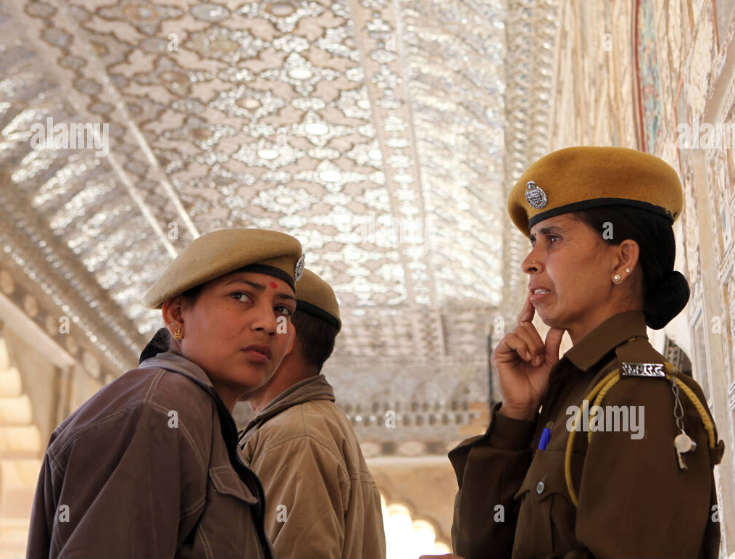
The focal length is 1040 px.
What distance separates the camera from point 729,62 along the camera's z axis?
254cm

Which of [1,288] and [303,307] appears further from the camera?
[1,288]

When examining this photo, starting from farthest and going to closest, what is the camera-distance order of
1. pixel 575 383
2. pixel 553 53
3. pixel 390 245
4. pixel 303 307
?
pixel 390 245
pixel 553 53
pixel 303 307
pixel 575 383

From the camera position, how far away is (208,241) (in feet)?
6.31

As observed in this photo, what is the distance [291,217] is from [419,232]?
144 cm

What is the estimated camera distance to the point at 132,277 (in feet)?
40.4

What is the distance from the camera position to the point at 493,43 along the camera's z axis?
8710 millimetres

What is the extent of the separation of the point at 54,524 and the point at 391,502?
13.6 m

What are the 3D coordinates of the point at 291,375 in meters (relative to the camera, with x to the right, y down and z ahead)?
(-0.18, 0.23, 2.51)

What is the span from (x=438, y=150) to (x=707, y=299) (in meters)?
7.38

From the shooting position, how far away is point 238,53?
8831 millimetres

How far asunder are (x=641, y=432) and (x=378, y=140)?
344 inches

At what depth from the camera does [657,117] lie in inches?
148

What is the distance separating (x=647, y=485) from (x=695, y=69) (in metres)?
1.95

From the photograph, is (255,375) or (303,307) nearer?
(255,375)

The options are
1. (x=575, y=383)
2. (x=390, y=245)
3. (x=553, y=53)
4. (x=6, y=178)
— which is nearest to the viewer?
(x=575, y=383)

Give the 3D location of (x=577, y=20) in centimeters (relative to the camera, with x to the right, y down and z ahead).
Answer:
(134, -166, 661)

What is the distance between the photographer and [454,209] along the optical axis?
11.2 metres

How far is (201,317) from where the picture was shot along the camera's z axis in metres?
1.87

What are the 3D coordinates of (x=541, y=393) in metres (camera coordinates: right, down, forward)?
(0.29, 0.19, 1.70)

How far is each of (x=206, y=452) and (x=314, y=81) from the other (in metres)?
7.88

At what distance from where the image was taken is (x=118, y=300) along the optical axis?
12.6m

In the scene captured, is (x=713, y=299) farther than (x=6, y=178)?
No
